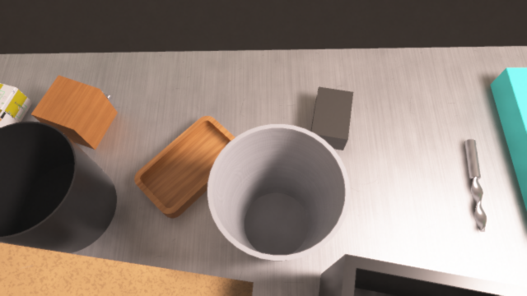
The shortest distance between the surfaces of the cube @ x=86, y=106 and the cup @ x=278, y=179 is 16 centimetres.
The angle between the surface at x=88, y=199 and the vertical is 1°.
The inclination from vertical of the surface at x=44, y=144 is 1°.
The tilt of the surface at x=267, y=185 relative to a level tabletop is 83°.
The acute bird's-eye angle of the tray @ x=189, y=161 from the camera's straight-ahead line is 47°.
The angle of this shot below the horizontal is 66°.
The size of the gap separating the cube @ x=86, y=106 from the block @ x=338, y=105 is 20 centimetres.
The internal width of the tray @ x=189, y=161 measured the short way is 4 centimetres.
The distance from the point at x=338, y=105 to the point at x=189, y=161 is 15 centimetres.
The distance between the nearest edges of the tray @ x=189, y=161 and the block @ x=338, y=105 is 7 centimetres.
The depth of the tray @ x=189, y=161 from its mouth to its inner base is 1 centimetre.
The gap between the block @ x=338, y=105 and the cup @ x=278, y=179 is 5 centimetres.
